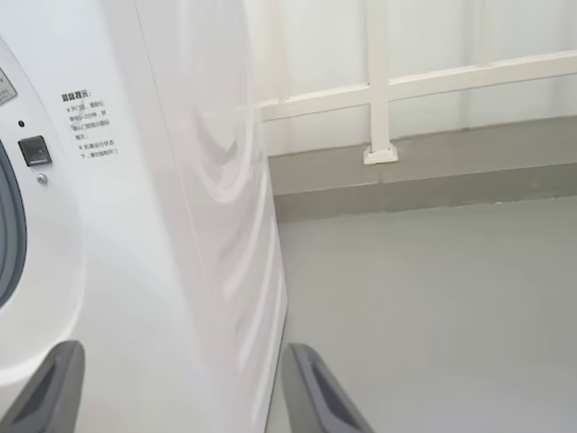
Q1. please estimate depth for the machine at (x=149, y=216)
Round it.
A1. 14 inches

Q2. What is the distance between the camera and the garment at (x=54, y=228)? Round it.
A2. not in this picture

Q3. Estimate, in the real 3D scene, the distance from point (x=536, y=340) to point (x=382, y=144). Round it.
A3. 24 inches

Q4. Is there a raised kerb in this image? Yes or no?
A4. yes

